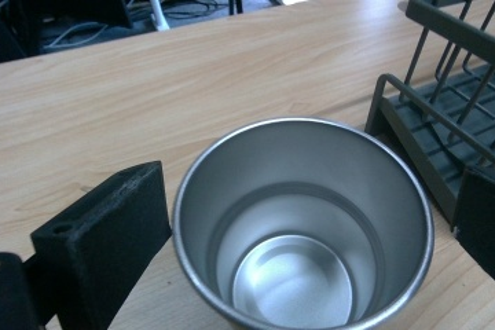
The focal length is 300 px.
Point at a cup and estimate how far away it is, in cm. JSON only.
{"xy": [303, 230], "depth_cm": 15.1}
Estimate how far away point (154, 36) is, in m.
0.334
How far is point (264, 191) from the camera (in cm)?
13.8
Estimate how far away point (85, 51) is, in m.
0.310
